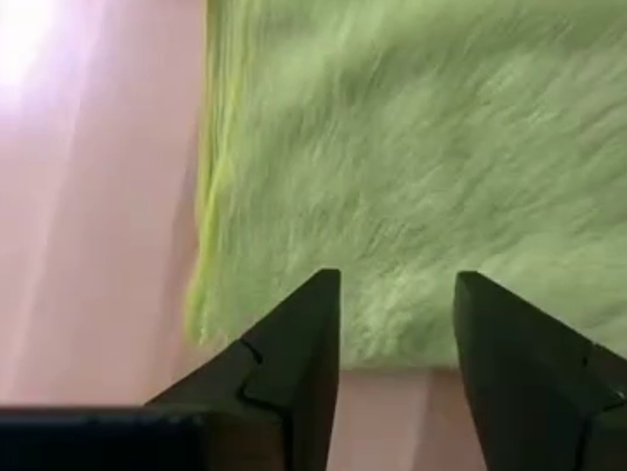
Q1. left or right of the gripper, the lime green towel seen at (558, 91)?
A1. Right.

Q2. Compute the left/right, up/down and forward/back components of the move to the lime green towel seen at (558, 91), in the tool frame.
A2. 4.0 cm to the right, then 3.3 cm up, then 4.4 cm forward.

